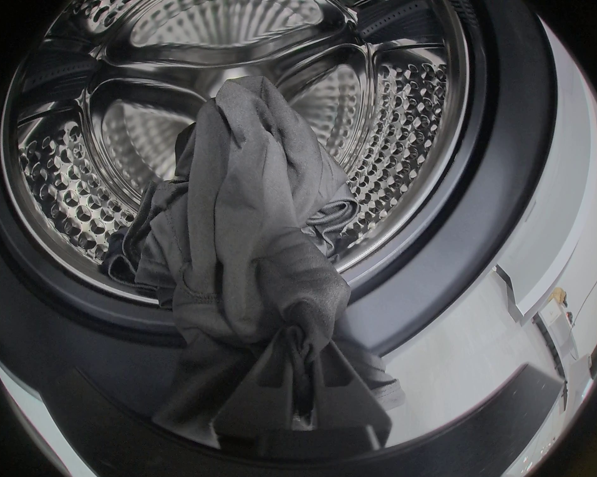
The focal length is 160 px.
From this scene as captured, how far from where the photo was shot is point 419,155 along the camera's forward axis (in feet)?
0.62

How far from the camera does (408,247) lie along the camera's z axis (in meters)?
0.12

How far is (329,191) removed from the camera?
0.12 meters

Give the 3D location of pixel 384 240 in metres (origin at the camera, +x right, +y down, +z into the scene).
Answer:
(0.077, 0.001, 0.136)

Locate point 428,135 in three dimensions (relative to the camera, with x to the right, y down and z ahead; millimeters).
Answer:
(183, -146, 168)

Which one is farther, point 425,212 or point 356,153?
point 356,153

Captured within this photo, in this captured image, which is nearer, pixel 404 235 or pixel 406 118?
pixel 404 235

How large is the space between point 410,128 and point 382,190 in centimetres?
11.0

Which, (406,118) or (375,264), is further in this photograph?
(406,118)

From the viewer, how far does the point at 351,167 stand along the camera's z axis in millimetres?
309

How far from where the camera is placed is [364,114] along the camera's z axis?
0.850 feet

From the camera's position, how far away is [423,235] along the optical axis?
113 mm

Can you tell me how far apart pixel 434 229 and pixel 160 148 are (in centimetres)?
34.3

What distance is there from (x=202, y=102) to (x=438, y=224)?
28.6 cm

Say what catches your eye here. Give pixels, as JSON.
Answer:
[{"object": "drum", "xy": [147, 135]}]

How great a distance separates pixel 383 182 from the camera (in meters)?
0.25

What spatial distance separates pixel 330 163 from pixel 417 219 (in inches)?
3.33

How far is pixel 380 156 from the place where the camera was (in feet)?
0.82
